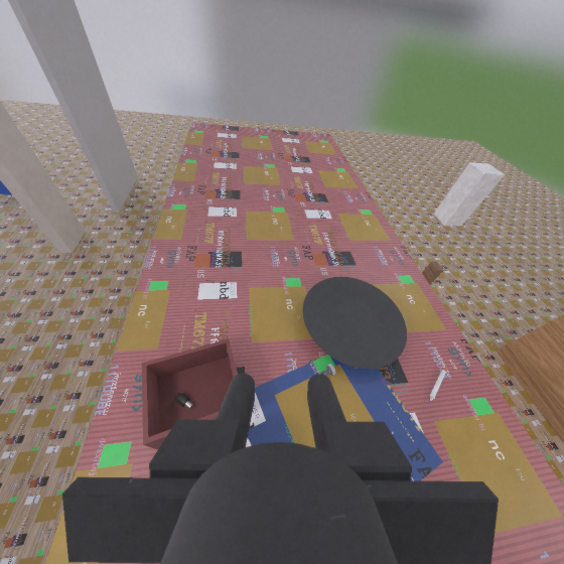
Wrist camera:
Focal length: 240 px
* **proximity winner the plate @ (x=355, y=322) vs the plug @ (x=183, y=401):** plug
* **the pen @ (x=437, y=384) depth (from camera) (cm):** 52.0
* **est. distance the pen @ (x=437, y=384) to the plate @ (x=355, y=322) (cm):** 21.4
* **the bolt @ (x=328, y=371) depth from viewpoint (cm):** 50.3
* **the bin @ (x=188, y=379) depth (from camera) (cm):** 47.3
